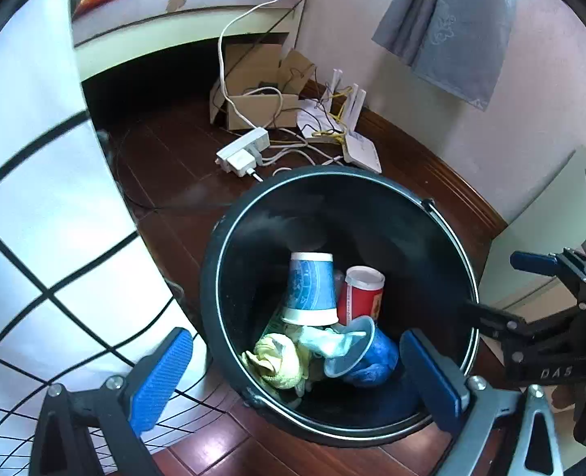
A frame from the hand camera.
How far away from the viewer does the spot at (x=384, y=266) sit (centimetres)? Roughly is fine. Digits only.
31
quick check: the spot at (x=175, y=248) or the spot at (x=425, y=165) closer to cam?
spot at (x=175, y=248)
Of the spot at (x=181, y=179) and the spot at (x=326, y=110), which is a longer way from the camera?
spot at (x=326, y=110)
